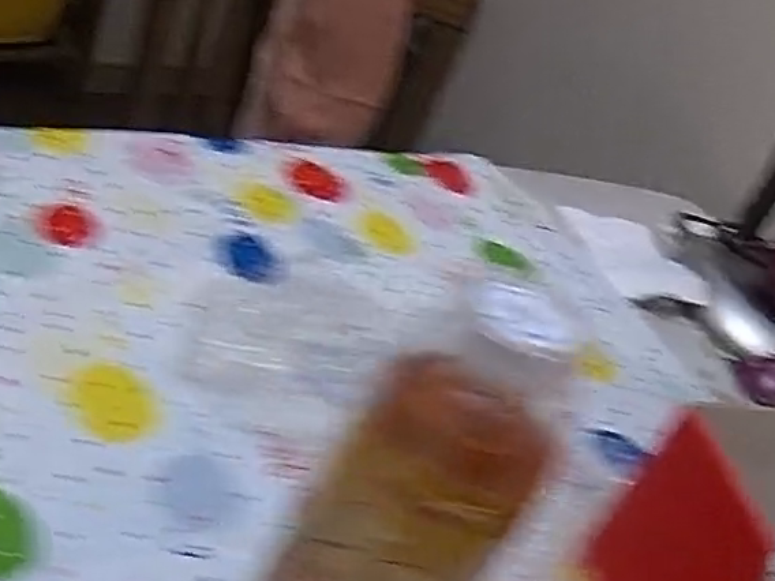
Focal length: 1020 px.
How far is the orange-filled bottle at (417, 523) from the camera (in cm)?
31.0
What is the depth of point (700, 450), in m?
0.396
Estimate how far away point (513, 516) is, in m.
0.293
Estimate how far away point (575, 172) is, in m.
1.091
